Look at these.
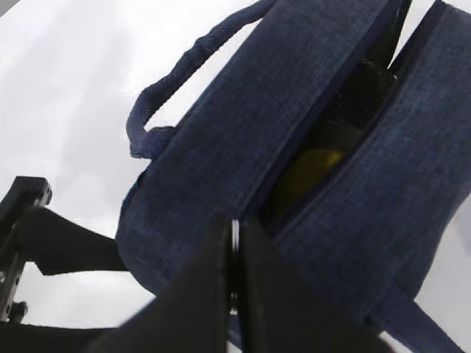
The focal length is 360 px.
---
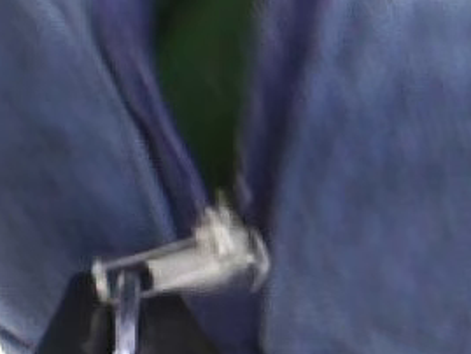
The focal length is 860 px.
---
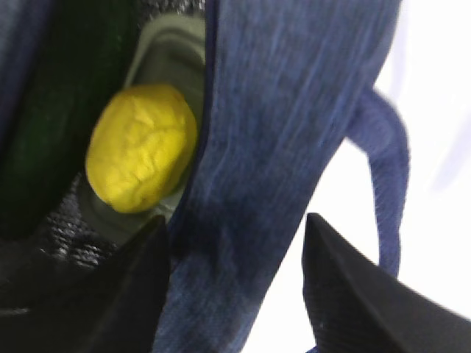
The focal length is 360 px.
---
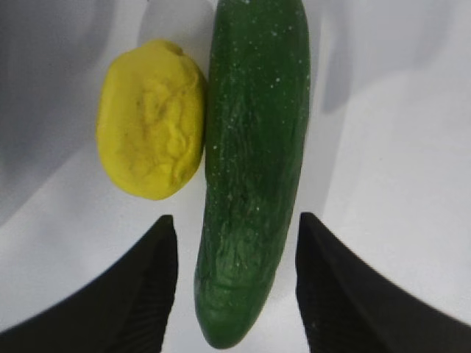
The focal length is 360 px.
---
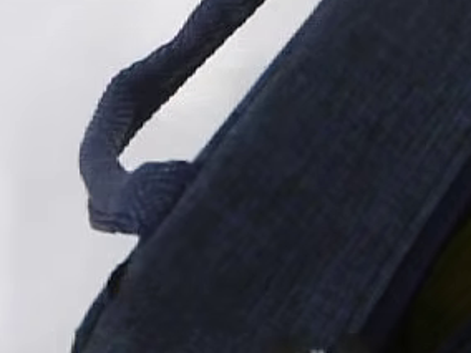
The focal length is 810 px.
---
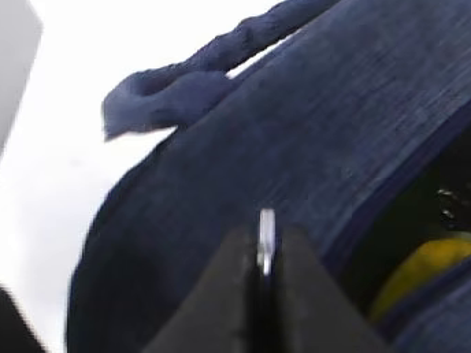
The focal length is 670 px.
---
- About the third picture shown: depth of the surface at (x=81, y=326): 0.063 metres
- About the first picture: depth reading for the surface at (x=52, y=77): 0.502 metres
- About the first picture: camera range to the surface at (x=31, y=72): 0.516 metres
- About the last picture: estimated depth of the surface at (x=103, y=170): 0.416 metres
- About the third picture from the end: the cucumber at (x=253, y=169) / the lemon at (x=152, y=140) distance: 0.042 metres
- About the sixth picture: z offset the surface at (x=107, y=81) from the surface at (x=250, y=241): 0.370 metres
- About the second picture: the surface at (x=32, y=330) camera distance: 0.133 metres
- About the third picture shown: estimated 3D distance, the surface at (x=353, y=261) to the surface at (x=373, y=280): 0.009 metres
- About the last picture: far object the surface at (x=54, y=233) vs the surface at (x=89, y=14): The surface at (x=89, y=14)
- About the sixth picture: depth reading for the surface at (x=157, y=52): 0.499 metres
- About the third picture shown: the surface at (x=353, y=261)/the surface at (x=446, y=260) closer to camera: The surface at (x=353, y=261)
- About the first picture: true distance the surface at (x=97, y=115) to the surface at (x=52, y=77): 0.109 metres
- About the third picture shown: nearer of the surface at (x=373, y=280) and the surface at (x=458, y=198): The surface at (x=373, y=280)
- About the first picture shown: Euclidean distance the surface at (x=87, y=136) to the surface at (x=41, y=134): 0.070 metres
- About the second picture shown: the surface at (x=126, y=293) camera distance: 0.108 metres
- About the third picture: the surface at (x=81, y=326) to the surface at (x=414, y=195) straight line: 0.284 metres
